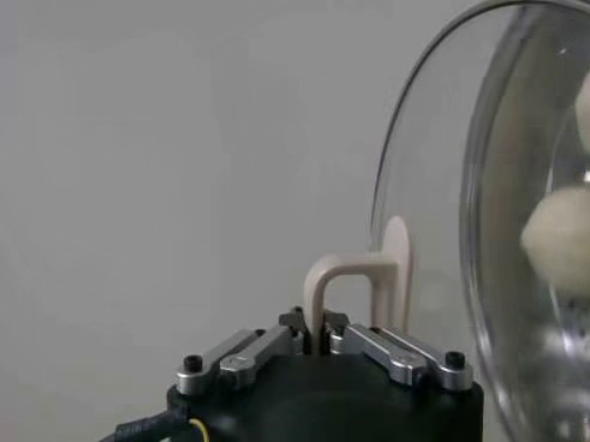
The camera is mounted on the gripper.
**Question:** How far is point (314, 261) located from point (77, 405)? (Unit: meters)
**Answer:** 0.405 m

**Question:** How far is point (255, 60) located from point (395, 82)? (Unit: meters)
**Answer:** 0.188 m

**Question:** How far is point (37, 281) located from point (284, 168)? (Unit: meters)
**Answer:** 0.393 m

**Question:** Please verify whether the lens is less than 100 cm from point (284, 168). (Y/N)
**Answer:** Y

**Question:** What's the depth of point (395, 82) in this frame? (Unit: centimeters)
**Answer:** 52.0 cm

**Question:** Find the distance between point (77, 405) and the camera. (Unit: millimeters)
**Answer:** 564 mm

